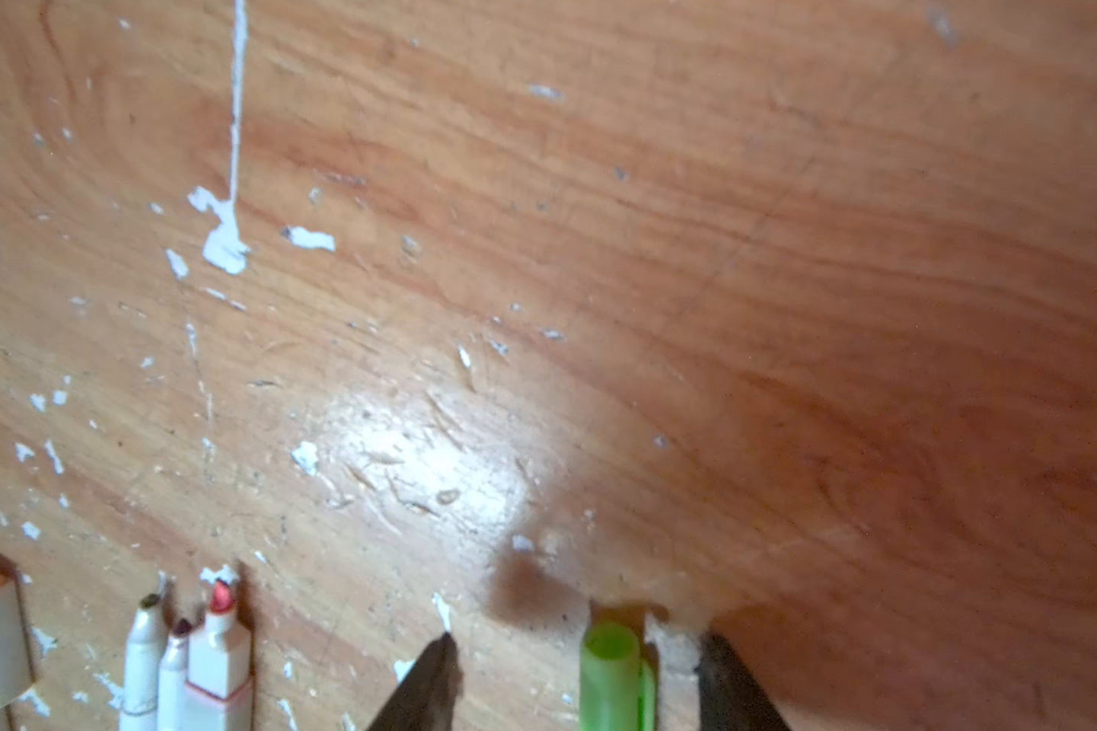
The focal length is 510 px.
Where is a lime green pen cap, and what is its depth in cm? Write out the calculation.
Location: (608, 720)
Endpoints: (579, 723), (657, 725)
Apparent span = sqrt((657 - 579)^2 + (725 - 723)^2) = 78 px
Physical span ≈ 1.5 cm
Depth = focal length * physical span / apparent span = 510 * 1.5 / 78 = 9.8 cm
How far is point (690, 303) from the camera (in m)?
0.083
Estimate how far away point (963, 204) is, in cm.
7.1
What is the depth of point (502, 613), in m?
0.106
